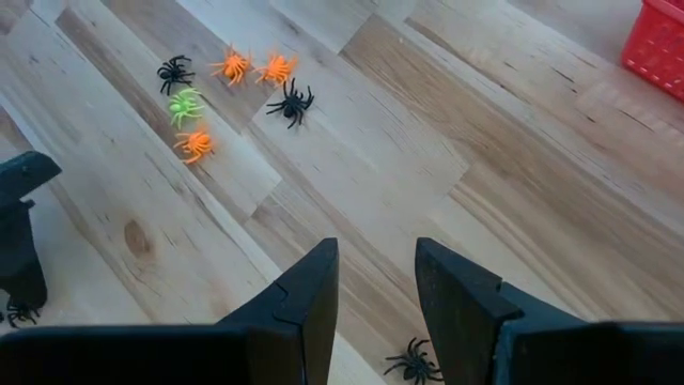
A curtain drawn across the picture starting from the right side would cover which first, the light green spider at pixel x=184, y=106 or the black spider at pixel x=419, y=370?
the black spider
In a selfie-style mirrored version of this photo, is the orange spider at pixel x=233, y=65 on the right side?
yes
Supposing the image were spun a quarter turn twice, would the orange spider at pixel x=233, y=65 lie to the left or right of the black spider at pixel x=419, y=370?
right
